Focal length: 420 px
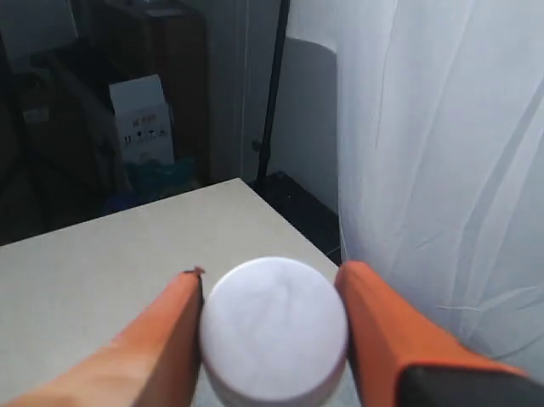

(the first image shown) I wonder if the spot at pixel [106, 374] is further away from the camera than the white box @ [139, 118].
No
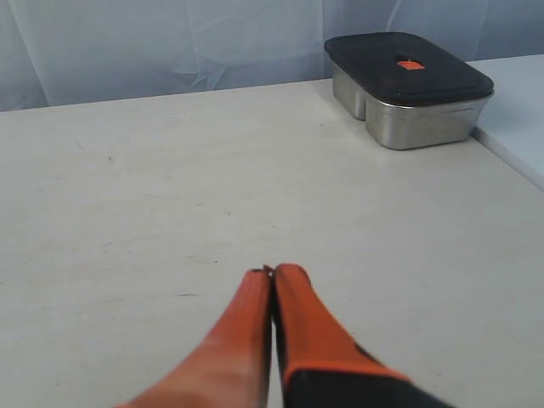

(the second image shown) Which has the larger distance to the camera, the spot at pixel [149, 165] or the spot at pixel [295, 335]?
The spot at pixel [149, 165] is the more distant one.
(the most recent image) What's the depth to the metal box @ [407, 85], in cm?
I'd say 50.4 centimetres.
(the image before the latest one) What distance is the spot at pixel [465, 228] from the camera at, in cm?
The spot at pixel [465, 228] sits about 62.0 centimetres away.
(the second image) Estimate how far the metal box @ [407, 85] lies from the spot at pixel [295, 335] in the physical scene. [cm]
I get 47.5 centimetres.
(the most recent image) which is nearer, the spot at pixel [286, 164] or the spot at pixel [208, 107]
The spot at pixel [286, 164] is nearer.
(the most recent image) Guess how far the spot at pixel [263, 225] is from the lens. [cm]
Somewhere near 40.7 centimetres.
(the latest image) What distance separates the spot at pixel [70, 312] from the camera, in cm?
That's 32.7 centimetres.
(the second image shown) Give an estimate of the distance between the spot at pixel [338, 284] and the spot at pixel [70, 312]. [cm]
About 21.1 centimetres apart.
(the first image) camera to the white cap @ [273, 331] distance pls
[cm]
Roughly 10.2 centimetres from the viewpoint.
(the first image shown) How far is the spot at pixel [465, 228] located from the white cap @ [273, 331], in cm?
roughly 59.2 centimetres
